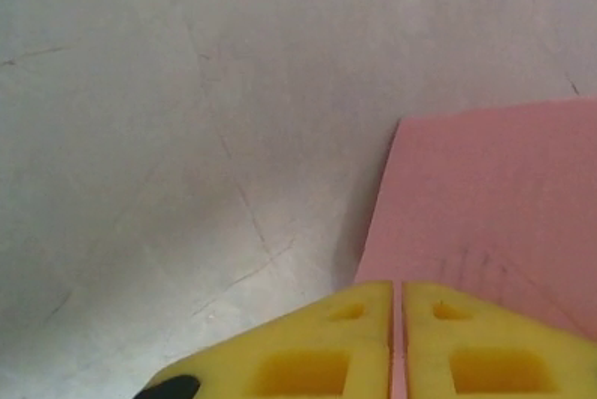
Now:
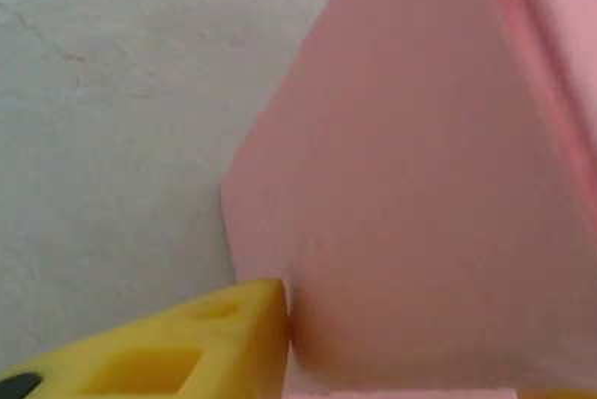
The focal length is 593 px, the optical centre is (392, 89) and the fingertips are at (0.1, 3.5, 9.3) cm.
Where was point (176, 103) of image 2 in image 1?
out of view
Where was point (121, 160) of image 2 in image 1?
[347, 12]
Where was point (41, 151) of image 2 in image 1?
out of view
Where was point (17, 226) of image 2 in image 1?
[248, 33]
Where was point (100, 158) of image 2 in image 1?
[333, 1]
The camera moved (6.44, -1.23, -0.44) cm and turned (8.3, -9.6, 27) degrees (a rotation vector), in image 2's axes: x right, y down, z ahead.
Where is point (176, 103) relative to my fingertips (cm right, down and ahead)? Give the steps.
Match in image 1: out of view, so can't triangulate
Depth by eye ≈ 13.0 cm
Right of the camera = (x − centre x) × depth ÷ focal length = (176 − 392) × 13.0 ÷ 593 = -4.7 cm
Down from the camera = (y − centre y) × depth ÷ focal length = (103 − 89) × 13.0 ÷ 593 = 0.3 cm
From the fingertips = (right, down, depth) − fingertips = (-4.7, 0.3, 13.0) − (0.1, 3.5, 9.3) = (-4.8, -3.2, 3.7) cm
Would the fingertips close on that exact spot? no
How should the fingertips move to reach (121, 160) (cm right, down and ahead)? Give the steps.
Match in image 1: (347, 12)
Lens distortion: small
With the camera's turn undone = (347, 12) rotated by (-8.3, 9.6, -27) degrees = (433, 101)
Parallax in x = 433 − 121 = 312 px
Pixels from centre = 433 − 392 = 41 px
Depth = (focal length × move right − pixels from centre × move ahead) ÷ parallax = (593 × 6.44 − 41 × (-0.44)) ÷ 312 = (3818.92 − (-18.04)) ÷ 312 = 3836.96 ÷ 312 = 12.3 cm
Right of the camera = (x − centre x) × depth ÷ focal length = (121 − 392) × 12.3 ÷ 593 = -5.6 cm
Down from the camera = (y − centre y) × depth ÷ focal length = (160 − 89) × 12.3 ÷ 593 = 1.5 cm
From the fingertips = (right, down, depth) − fingertips = (-5.6, 1.5, 12.3) − (0.1, 3.5, 9.3) = (-5.7, -2.0, 3.0) cm
Would the fingertips close on that exact spot? no
